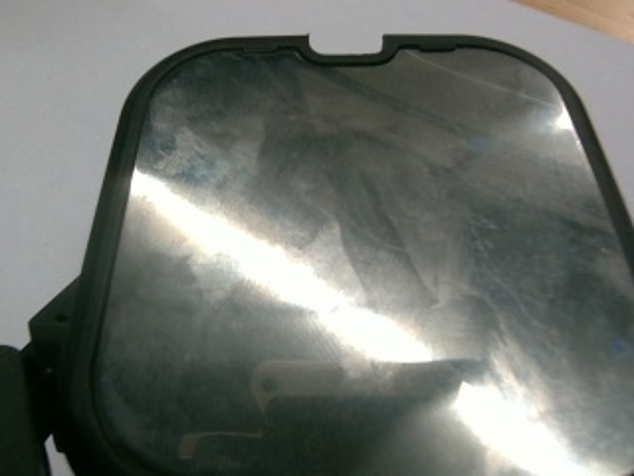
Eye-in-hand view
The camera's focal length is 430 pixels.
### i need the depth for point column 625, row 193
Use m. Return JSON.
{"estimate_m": 0.172}

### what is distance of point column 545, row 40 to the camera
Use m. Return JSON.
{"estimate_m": 0.217}

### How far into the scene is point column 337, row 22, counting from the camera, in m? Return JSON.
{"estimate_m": 0.221}

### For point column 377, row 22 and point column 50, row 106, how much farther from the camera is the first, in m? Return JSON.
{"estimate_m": 0.033}

